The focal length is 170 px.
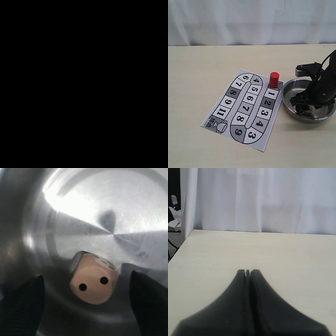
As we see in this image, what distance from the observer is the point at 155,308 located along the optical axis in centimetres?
8.3

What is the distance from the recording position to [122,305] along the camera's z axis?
0.503 feet

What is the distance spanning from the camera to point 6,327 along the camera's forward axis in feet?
0.211

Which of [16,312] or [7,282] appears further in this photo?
[7,282]

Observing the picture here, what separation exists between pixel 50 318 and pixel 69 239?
64 millimetres

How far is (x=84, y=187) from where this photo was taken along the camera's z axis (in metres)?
0.139

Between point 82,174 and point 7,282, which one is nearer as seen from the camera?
point 7,282

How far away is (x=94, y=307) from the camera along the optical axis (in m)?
0.153

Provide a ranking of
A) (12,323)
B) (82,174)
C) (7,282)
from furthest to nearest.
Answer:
(82,174) → (7,282) → (12,323)

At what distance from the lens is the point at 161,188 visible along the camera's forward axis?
13.6 cm

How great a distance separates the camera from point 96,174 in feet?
0.449

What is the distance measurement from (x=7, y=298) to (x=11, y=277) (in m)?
0.039

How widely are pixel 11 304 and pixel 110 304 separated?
9.7cm

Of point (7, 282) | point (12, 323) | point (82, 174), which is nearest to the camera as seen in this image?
point (12, 323)

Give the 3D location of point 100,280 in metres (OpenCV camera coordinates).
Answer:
(0.011, 0.019, 0.120)

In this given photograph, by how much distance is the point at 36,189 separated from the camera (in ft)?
0.437

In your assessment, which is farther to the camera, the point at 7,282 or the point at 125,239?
the point at 125,239

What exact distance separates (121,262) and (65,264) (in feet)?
0.157

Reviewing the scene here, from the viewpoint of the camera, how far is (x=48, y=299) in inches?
5.69

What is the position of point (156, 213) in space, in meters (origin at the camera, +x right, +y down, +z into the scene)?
(0.058, -0.031, 0.140)

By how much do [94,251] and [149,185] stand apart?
0.068 metres

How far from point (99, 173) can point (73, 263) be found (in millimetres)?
77

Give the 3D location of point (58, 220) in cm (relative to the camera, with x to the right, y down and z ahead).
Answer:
(-2.2, -2.7, 14.4)
